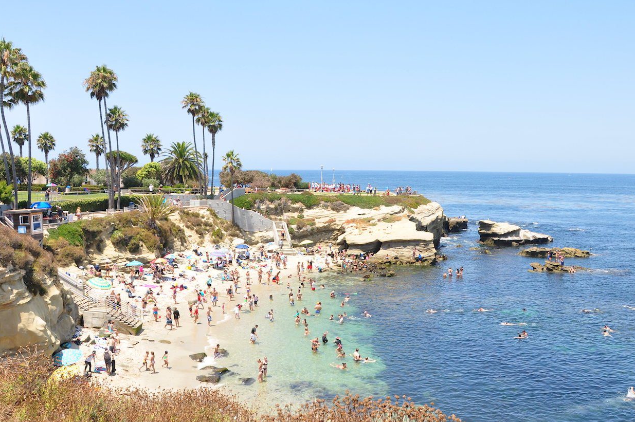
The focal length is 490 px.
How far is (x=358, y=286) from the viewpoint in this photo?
46369 mm

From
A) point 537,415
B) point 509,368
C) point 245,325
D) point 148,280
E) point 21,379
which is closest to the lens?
point 21,379

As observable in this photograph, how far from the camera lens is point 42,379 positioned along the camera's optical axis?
16.1 meters

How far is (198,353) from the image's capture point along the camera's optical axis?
2870cm

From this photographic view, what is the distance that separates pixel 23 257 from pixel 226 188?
46.1m

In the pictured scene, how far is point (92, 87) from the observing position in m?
50.1

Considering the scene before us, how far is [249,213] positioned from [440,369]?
3782 centimetres

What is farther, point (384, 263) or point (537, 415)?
point (384, 263)

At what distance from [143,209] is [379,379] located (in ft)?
107

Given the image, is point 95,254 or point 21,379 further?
point 95,254

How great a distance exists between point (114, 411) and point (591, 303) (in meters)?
39.5

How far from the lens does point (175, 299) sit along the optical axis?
3786cm

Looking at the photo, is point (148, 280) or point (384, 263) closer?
point (148, 280)

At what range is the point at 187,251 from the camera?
51576mm

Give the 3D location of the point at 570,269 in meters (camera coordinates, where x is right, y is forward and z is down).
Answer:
(27.45, 52.32, 6.31)

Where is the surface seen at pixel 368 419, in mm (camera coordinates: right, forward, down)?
(1225, 11574, 4936)

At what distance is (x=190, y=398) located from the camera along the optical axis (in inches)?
656

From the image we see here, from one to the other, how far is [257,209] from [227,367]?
4255cm

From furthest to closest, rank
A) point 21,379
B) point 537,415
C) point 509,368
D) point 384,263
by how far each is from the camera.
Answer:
point 384,263, point 509,368, point 537,415, point 21,379

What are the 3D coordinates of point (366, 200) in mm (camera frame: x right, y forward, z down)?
(7037, 69431, -1504)

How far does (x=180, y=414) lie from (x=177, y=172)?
58027 millimetres

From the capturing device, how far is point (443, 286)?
154 ft

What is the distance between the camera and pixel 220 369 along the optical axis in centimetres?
2642
